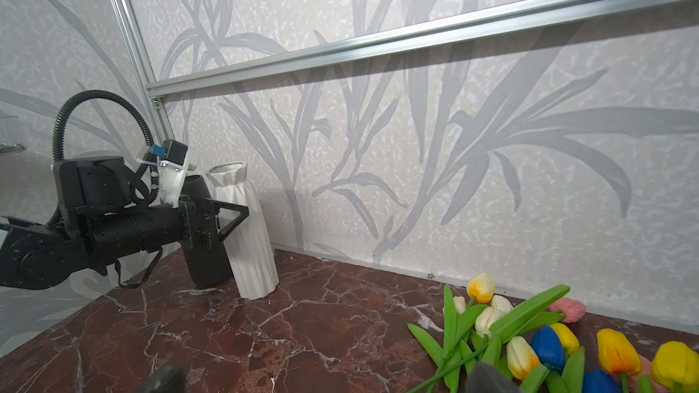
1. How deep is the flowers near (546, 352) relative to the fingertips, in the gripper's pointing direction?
17.4 centimetres
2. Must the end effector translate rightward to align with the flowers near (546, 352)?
yes
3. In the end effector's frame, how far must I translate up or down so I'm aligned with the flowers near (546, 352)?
down by 21.2 centimetres
